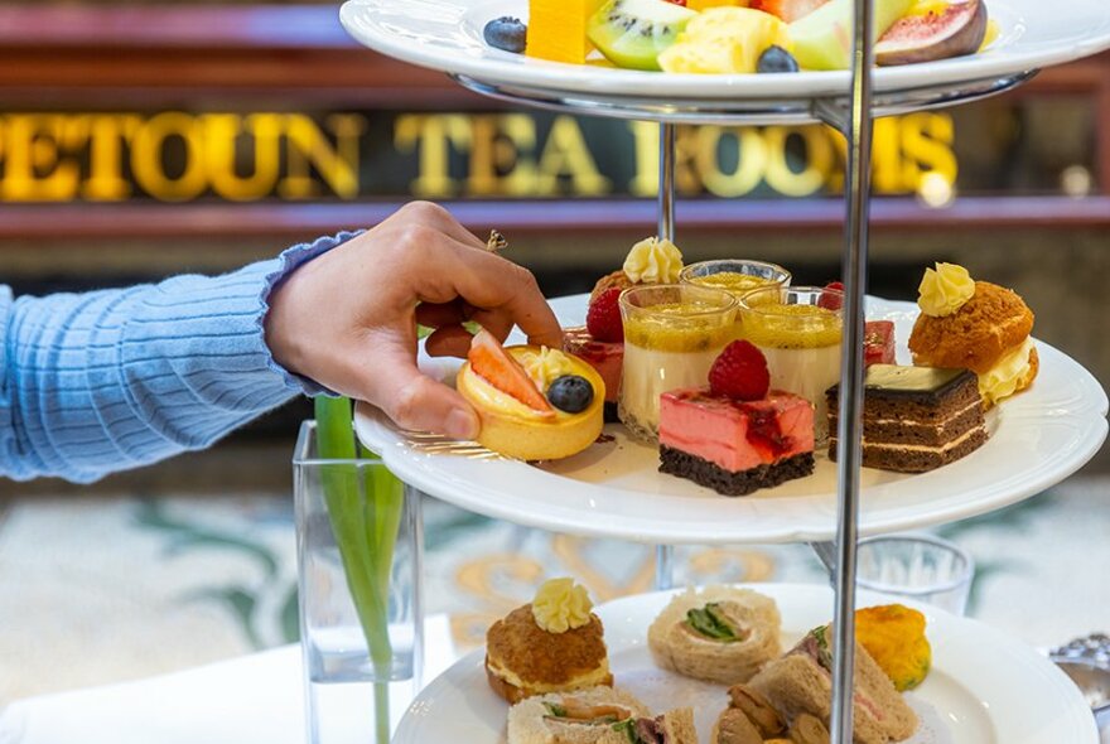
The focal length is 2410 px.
- Would you say the chocolate layer cake slice at (x=915, y=418) is wider than 2 cm? Return a boolean.
= true
- Estimate the physical length of the middle tier plate at (x=773, y=512) from the picture. Give it in cm.
= 23.5
- What's the z-distance of the chocolate layer cake slice at (x=915, y=418) from the camera? Give it in cm.
= 83.2
